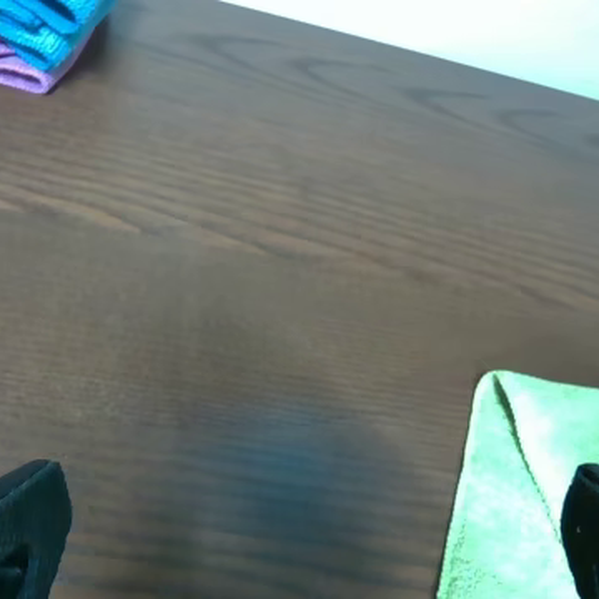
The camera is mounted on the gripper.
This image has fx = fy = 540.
How much farther forward along the gripper's pointing direction is the cloth at <549, 426> than the fingertips?
(A) 31.1 cm
(B) 64.9 cm
(C) 135.5 cm
(D) 14.9 cm
(D) 14.9 cm
You're trying to reach the cloth at <549, 426>. Move left or right?
(A) right
(B) left
(A) right
